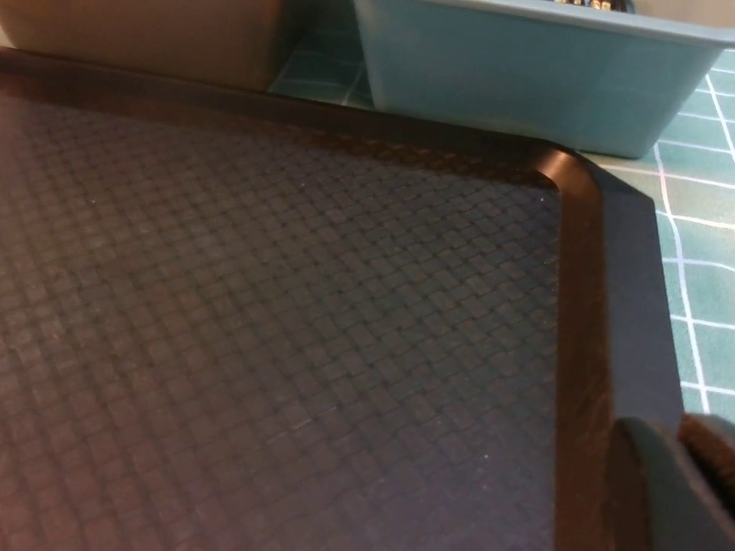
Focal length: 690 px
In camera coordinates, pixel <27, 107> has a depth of 41 cm.
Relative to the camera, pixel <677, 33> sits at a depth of 32 cm.
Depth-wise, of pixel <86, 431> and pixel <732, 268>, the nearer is pixel <86, 431>.
